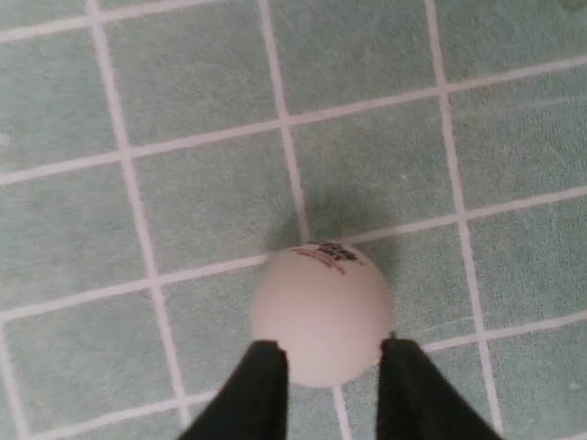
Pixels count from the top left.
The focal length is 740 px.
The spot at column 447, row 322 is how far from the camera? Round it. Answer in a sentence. The camera is 9 inches from the spot at column 447, row 322.
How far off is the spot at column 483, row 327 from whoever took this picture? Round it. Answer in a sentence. The camera is 9 inches from the spot at column 483, row 327.
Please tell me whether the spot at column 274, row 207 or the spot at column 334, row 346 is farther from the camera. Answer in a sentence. The farther one is the spot at column 274, row 207.
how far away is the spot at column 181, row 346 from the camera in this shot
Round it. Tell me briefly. Maybe 9 inches.
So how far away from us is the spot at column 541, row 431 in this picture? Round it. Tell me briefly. Approximately 9 inches.
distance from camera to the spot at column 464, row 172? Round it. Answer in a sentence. It's about 8 inches away.
